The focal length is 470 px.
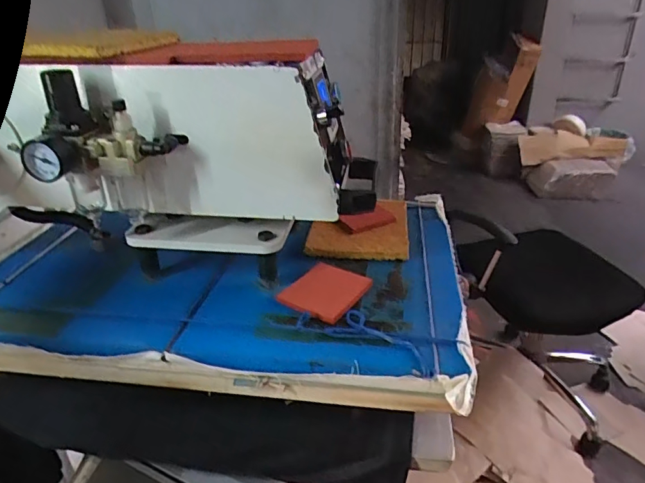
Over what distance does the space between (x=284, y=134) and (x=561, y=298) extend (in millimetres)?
1404

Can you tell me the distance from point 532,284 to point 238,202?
52.43 inches

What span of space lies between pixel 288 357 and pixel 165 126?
267 mm

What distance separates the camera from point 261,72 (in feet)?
1.467

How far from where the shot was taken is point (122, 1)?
137.9 cm

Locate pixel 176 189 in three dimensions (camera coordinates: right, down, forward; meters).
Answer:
(-0.161, -0.058, 0.522)

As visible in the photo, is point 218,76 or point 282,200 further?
point 282,200

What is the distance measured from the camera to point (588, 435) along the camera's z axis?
1570 mm

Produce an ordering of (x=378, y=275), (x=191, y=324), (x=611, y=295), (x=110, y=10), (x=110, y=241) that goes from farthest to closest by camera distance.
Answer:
(x=611, y=295) > (x=110, y=10) > (x=110, y=241) > (x=378, y=275) > (x=191, y=324)

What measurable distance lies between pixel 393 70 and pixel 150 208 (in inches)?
48.48

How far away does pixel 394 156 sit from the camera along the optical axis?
5.855 ft

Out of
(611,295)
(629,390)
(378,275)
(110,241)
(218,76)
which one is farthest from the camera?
(629,390)

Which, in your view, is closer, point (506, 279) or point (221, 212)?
point (221, 212)

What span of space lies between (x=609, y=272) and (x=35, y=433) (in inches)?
65.05

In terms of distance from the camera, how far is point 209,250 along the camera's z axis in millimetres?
540

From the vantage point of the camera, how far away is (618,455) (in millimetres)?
1579

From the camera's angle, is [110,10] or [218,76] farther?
[110,10]

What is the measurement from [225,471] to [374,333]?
269 millimetres

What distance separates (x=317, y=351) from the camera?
466 millimetres

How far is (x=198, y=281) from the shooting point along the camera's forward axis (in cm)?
56.6

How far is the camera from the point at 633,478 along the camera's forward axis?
151.4 centimetres

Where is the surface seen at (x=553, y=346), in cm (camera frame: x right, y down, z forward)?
(88.5, 40.3, 181.2)

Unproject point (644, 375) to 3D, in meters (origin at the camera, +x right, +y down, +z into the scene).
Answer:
(1.285, 0.535, 1.890)
